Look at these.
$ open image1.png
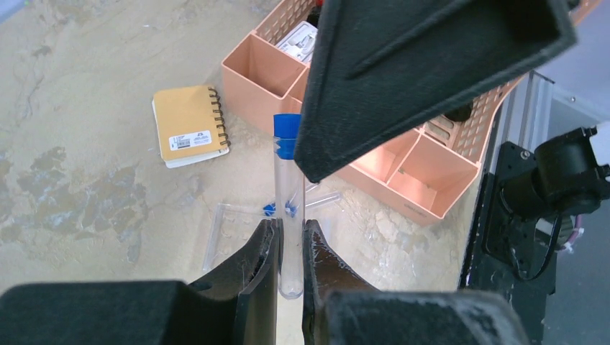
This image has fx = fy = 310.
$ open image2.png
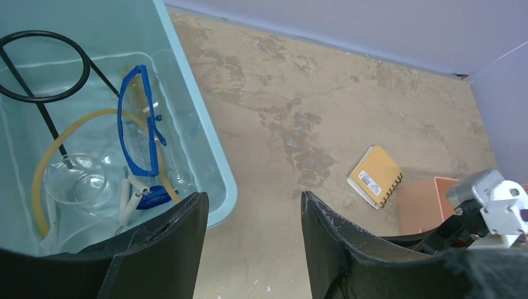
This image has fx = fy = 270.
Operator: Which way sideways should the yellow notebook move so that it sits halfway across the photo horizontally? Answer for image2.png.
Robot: Left
